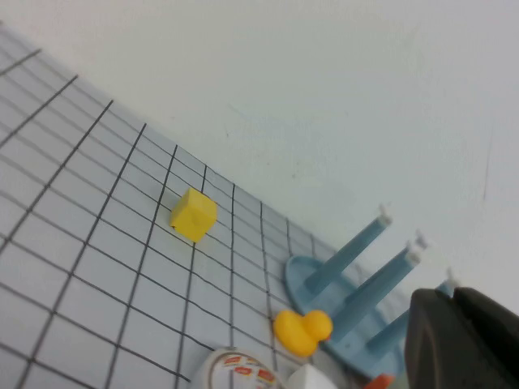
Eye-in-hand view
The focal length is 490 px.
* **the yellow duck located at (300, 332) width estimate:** 53 millimetres.
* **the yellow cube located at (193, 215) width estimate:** 43 millimetres.
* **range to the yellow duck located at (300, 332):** 484 millimetres.
